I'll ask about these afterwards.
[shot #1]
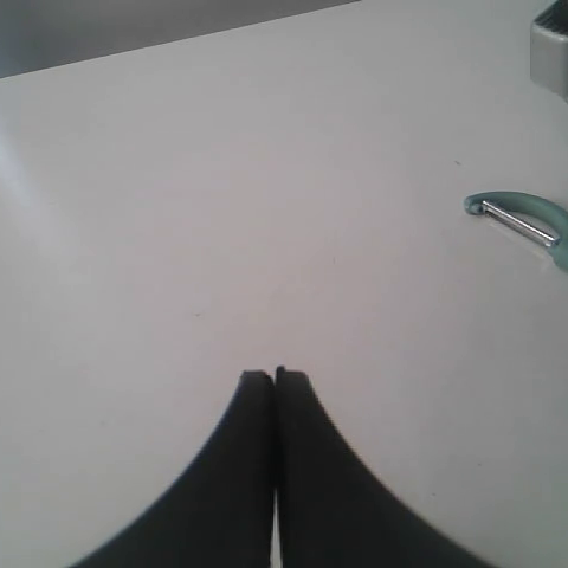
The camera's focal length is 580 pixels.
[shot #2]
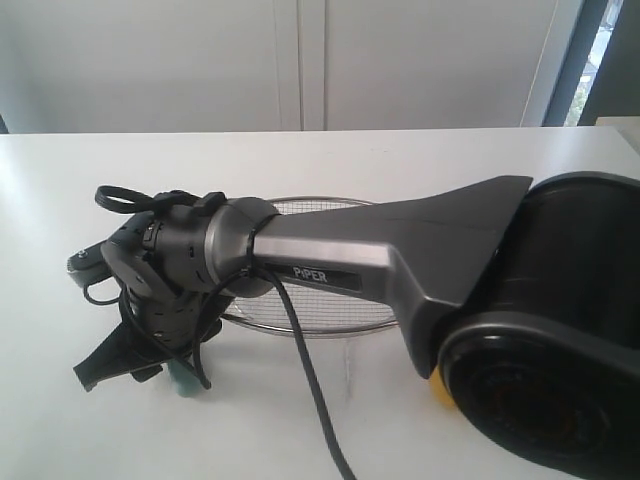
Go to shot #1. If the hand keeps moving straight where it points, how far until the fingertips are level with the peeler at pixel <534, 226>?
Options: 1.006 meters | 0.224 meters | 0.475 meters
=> 0.224 meters
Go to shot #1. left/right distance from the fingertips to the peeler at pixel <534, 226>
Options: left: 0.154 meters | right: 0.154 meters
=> right: 0.154 meters
